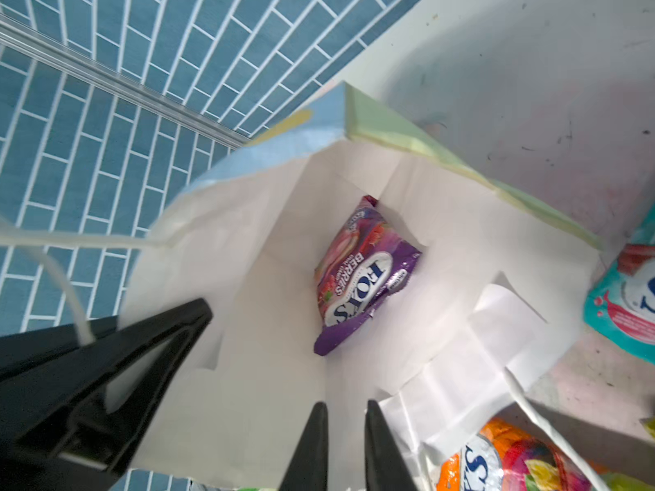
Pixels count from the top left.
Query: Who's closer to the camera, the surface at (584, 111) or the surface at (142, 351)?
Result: the surface at (142, 351)
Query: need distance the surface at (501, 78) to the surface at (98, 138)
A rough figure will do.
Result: 72 centimetres
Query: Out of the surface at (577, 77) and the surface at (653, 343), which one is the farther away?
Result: the surface at (577, 77)
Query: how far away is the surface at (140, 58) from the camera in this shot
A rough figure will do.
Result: 57 centimetres
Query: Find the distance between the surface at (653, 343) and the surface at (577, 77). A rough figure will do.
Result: 19 centimetres
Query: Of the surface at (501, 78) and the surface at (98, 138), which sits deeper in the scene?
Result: the surface at (98, 138)
